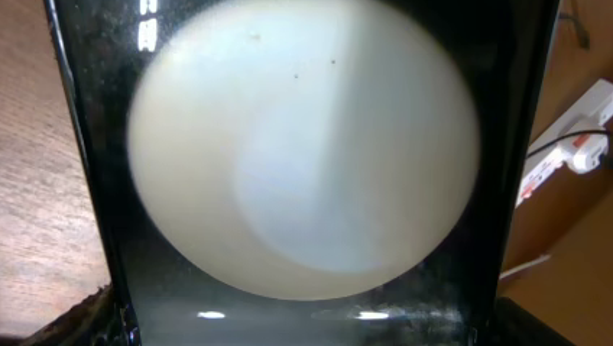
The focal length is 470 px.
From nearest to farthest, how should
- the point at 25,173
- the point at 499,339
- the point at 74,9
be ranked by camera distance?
the point at 74,9, the point at 499,339, the point at 25,173

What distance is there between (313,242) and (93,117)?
1.66 inches

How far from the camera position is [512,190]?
8.2 cm

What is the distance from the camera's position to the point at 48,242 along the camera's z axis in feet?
0.963

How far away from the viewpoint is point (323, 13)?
67mm

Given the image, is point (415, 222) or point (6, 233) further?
point (6, 233)

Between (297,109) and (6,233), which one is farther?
(6,233)

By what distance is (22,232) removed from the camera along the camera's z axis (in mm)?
280

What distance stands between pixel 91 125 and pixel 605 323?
0.953 metres

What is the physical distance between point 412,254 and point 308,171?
26 millimetres

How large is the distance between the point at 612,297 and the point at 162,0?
965 millimetres

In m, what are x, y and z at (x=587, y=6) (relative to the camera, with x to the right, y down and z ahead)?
(0.276, -0.163, 0.446)

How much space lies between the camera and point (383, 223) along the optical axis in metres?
0.083

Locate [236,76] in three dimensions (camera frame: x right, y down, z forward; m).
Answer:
(-0.011, -0.015, 0.071)

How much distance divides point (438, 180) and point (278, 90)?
0.031 m

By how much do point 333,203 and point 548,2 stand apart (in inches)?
1.77

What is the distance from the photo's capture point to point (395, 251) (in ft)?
0.281

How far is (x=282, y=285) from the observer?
9.0 cm

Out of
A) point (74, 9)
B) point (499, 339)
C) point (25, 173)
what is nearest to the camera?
point (74, 9)

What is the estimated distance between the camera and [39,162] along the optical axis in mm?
258

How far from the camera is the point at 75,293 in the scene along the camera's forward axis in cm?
33.3

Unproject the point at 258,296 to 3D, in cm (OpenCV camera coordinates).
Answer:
(-0.9, 2.4, 9.2)

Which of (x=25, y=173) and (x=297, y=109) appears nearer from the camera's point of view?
(x=297, y=109)
